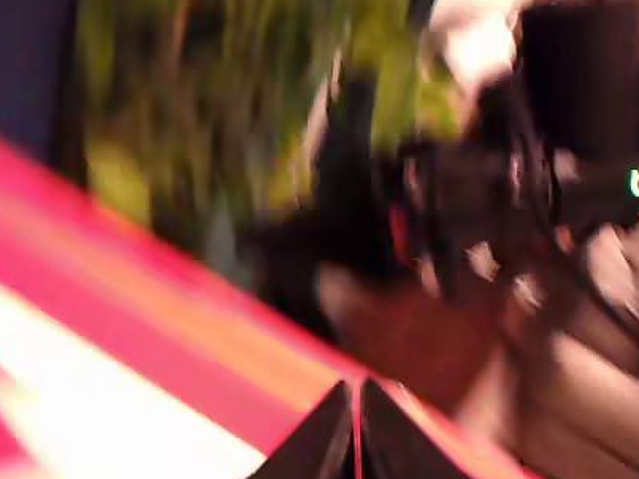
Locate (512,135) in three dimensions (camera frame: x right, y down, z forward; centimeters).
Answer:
(9.4, -5.1, 34.7)

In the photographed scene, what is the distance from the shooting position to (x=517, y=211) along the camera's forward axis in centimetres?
35.2

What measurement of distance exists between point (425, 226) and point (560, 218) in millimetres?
71

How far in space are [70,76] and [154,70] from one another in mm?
102

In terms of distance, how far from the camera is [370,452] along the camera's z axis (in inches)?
4.17

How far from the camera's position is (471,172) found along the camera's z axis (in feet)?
1.128

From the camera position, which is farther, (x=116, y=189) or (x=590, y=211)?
(x=116, y=189)

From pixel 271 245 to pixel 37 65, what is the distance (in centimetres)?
19.5

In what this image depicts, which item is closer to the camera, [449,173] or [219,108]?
[449,173]

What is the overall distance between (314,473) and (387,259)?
0.267 meters

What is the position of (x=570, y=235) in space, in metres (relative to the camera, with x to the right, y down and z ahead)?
(0.127, -0.002, 0.361)

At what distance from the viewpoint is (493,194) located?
347mm

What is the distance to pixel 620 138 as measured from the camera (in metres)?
0.336

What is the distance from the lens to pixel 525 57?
33.7 centimetres

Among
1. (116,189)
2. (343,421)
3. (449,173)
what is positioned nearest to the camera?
(343,421)

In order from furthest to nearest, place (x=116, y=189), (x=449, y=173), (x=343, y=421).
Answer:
(x=116, y=189), (x=449, y=173), (x=343, y=421)

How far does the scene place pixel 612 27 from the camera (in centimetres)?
31.9

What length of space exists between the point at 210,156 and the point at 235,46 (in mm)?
95

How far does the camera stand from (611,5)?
1.034ft

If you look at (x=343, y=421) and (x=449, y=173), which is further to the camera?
(x=449, y=173)

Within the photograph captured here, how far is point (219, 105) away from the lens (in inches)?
24.58

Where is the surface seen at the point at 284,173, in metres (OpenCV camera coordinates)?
(-0.034, -0.064, 0.691)
